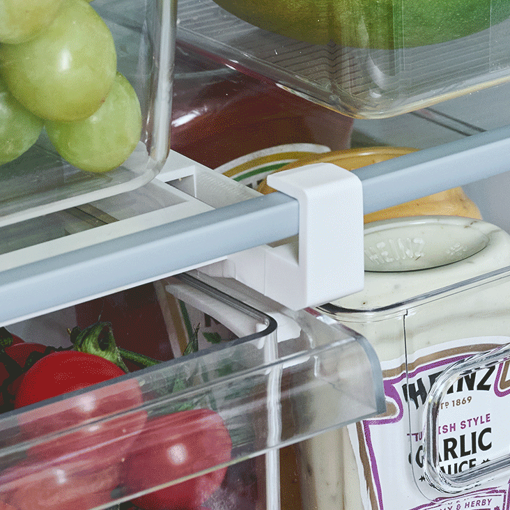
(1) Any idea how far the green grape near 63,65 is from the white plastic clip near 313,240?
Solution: 0.092 m.
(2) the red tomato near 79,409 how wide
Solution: 0.035 m.
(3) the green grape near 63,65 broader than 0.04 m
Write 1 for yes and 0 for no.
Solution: 0
